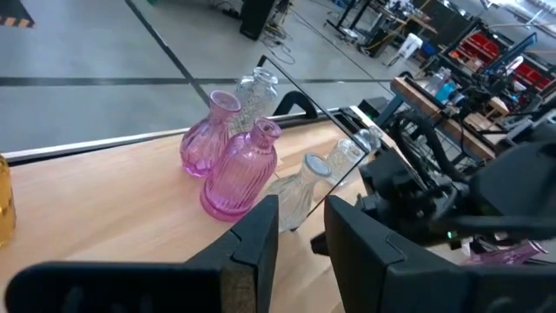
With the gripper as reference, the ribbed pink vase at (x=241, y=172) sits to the left.
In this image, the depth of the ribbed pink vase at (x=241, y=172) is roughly thirty centimetres.
